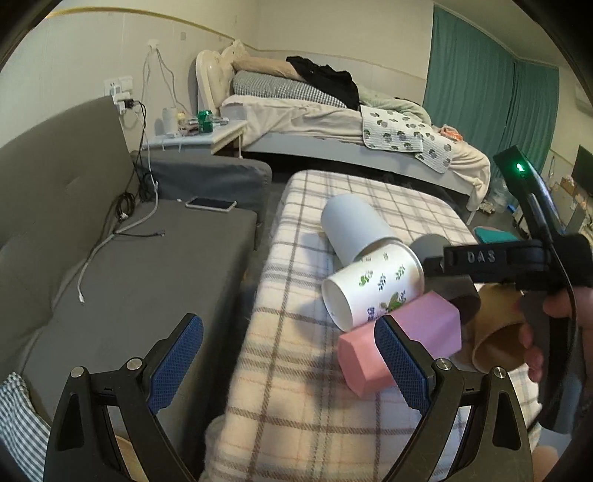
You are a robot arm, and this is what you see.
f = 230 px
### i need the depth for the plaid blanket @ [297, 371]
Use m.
0.170 meters

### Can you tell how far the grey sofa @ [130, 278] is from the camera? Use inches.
18.1 inches

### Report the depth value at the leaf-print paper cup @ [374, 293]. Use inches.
6.8 inches

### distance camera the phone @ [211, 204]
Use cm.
70.2 centimeters

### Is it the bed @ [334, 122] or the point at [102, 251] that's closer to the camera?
the point at [102, 251]

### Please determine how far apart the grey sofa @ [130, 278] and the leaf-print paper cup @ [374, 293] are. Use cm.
53.7 centimeters

